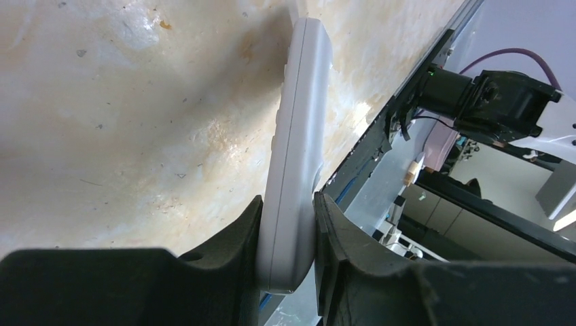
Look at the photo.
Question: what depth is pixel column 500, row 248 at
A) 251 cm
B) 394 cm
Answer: B

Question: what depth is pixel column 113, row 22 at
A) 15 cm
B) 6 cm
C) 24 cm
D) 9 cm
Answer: D

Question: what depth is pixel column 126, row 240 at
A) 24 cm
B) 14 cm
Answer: B

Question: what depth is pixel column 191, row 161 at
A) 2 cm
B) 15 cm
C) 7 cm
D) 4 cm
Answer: B

